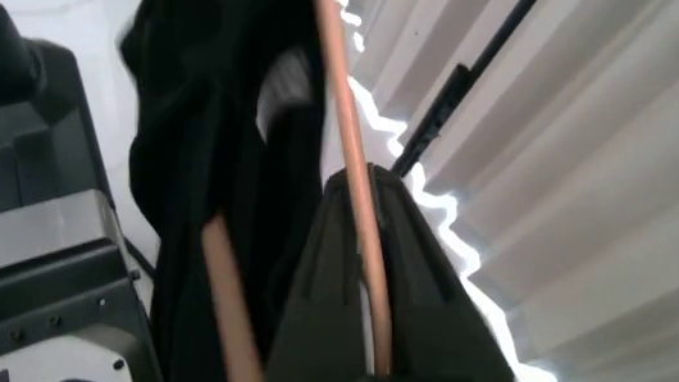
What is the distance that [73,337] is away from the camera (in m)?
0.313

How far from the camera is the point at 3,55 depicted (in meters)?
0.351

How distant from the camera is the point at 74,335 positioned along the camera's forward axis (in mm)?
315

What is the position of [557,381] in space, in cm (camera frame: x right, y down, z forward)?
(55.6, 48.5, 106.0)

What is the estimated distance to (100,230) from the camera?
1.131 ft

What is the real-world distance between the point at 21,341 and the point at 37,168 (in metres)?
0.148

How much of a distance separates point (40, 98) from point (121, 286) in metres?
0.209

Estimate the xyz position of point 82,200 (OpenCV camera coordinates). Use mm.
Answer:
(-227, 9, 354)

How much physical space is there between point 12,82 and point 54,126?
2.05 inches

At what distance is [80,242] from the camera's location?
1.092 ft

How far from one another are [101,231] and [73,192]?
0.048 metres

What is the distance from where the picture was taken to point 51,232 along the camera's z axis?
32.9 cm

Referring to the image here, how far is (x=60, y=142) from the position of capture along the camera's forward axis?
0.375 metres

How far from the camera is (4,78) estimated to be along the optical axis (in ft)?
1.183

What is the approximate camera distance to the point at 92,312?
0.329 metres

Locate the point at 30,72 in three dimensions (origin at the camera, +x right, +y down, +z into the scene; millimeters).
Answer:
(-299, -114, 381)
